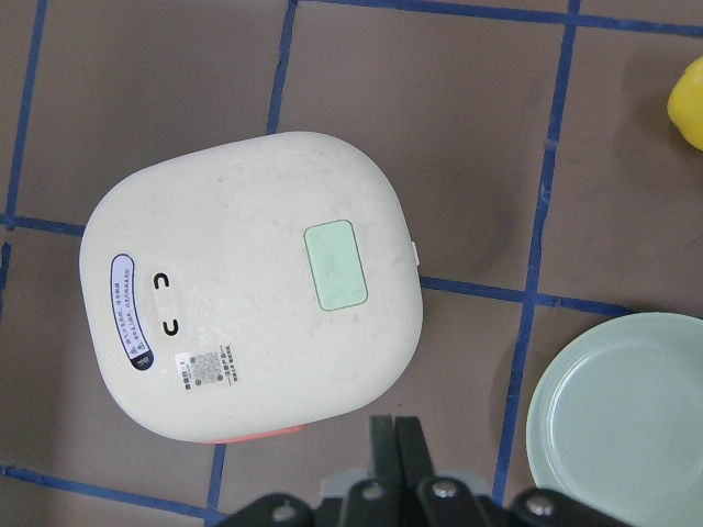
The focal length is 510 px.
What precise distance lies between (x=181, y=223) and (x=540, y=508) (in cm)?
22.6

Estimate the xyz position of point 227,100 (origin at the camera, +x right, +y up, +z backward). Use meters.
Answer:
(-0.119, 0.147, -0.466)

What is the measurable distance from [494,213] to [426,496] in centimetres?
35.5

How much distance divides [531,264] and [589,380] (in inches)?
4.18

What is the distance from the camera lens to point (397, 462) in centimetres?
13.0

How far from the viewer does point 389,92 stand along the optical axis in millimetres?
450

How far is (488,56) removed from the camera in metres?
0.44

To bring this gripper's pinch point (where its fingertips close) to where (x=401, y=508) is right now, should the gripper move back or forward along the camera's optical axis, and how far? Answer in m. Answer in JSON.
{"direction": "back", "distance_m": 0.045}

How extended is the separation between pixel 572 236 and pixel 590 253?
0.02m

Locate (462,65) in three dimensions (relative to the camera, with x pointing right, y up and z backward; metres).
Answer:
(0.092, 0.170, -0.443)

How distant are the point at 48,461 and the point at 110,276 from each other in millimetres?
318

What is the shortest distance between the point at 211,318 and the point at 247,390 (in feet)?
0.14

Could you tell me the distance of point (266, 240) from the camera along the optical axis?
26.8 centimetres

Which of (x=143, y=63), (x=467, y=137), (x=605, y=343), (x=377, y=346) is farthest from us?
(x=143, y=63)

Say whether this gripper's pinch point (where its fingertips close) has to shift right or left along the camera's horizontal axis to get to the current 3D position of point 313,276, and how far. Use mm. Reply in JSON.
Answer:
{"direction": "left", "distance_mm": 34}

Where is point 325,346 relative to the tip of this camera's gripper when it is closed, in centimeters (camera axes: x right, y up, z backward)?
(-2.8, 1.5, -10.5)

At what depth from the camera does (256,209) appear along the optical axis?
0.27 m

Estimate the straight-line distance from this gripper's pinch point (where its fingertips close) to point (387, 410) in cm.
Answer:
29.8

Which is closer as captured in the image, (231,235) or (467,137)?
(231,235)

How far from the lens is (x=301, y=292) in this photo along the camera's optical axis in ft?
0.87

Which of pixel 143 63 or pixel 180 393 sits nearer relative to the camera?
pixel 180 393

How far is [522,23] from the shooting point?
43.7cm

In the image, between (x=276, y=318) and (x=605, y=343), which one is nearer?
(x=276, y=318)

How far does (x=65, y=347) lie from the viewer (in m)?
0.48

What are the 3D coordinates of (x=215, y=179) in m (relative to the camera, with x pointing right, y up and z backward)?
(-0.077, 0.043, -0.274)

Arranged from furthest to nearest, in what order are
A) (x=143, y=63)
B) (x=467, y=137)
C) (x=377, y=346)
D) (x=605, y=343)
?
(x=143, y=63) > (x=467, y=137) > (x=605, y=343) > (x=377, y=346)

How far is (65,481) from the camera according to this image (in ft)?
1.57
